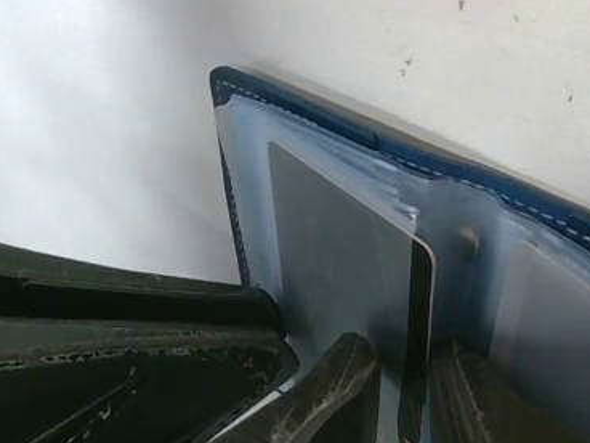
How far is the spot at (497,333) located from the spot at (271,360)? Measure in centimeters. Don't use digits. Six centimetres
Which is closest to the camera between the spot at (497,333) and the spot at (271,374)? The spot at (497,333)
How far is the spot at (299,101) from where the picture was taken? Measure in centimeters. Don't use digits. Sixteen centimetres
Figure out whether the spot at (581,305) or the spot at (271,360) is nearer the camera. The spot at (581,305)
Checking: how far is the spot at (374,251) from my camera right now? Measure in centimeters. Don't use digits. Fifteen centimetres
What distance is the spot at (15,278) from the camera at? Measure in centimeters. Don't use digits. Seventeen centimetres
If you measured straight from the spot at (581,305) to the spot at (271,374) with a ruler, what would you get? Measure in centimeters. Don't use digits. Nine centimetres
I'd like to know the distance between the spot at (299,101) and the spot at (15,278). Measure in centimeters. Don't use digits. Eight centimetres
